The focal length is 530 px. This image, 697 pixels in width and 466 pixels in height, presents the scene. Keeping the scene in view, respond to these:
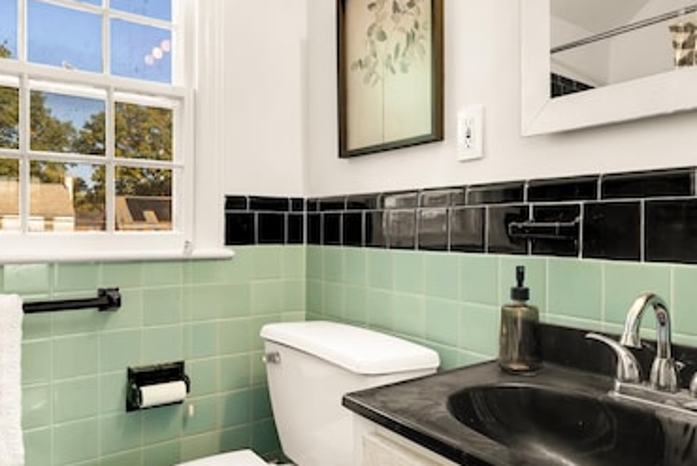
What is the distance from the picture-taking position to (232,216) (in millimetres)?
1791

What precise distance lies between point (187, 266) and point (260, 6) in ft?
3.08

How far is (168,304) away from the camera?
1.65 m

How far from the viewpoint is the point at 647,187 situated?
3.37ft

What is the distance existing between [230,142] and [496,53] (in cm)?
91

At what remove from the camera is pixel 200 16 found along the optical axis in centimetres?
174

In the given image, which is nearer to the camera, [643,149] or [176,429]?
[643,149]

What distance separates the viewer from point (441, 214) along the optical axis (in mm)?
1435

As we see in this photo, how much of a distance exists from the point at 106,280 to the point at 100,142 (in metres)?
0.43

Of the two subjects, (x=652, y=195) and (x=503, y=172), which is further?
(x=503, y=172)

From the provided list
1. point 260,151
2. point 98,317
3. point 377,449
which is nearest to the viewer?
point 377,449

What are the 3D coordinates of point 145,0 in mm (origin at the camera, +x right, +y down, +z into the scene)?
(-657, -750, 1713)

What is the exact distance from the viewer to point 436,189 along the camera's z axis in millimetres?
1452

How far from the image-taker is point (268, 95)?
187 centimetres

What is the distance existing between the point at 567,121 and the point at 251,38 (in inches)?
45.3

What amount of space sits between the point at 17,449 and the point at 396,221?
45.8 inches

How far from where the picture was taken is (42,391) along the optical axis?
4.75 feet

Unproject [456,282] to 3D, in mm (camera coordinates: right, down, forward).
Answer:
(279, 127, 1390)

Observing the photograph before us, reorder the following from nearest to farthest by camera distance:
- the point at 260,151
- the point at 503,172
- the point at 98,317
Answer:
the point at 503,172
the point at 98,317
the point at 260,151

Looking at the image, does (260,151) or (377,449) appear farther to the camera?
(260,151)

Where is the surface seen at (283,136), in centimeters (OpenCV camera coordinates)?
(-24, -34, 190)

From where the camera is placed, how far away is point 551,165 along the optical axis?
1.19 metres

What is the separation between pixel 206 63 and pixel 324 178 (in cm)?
54
